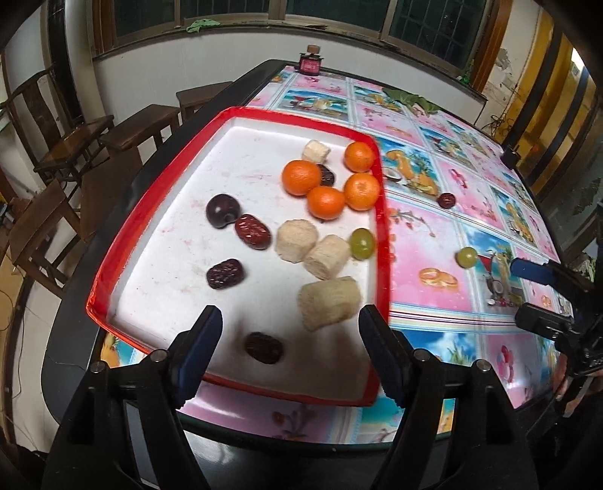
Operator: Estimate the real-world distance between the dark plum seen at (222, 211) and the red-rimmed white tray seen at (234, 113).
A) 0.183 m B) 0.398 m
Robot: A)
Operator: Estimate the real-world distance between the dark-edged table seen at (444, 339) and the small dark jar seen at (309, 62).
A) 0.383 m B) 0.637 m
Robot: B)
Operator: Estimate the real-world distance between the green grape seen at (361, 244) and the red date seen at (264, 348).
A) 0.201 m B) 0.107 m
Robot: B)
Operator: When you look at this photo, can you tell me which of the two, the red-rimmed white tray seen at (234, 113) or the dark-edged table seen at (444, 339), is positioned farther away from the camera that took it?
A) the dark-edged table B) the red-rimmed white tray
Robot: B)
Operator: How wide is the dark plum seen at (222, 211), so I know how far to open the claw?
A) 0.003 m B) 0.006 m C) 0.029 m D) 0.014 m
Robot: C)
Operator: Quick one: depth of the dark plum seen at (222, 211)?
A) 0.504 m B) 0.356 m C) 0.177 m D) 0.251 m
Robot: C)
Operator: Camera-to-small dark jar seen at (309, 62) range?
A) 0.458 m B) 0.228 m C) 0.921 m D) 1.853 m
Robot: A)
